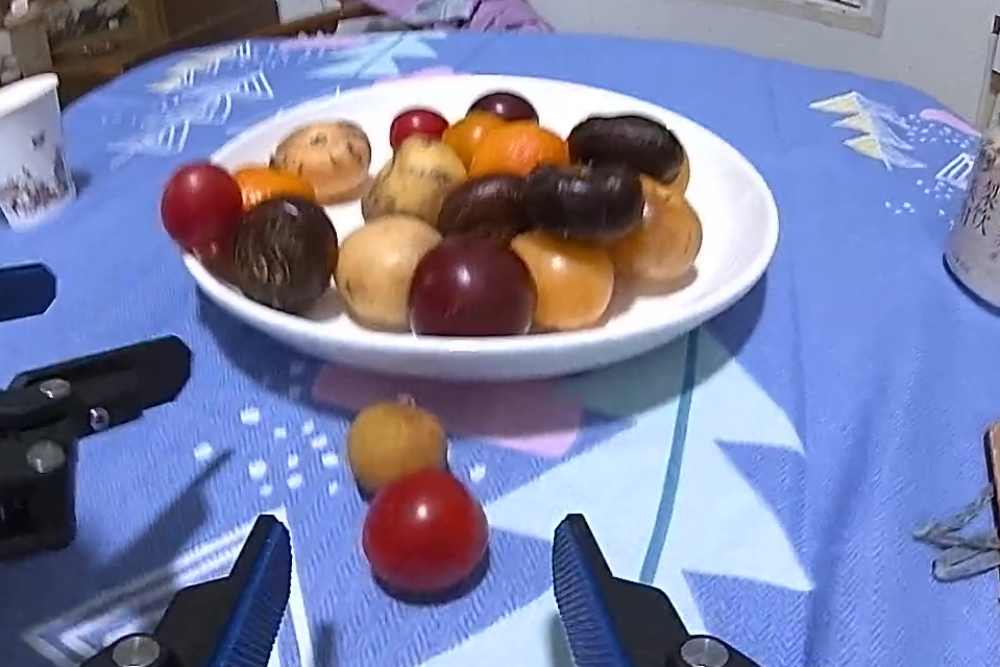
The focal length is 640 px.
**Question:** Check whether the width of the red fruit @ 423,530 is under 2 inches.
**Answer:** yes

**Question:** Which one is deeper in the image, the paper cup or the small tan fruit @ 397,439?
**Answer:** It's the paper cup.

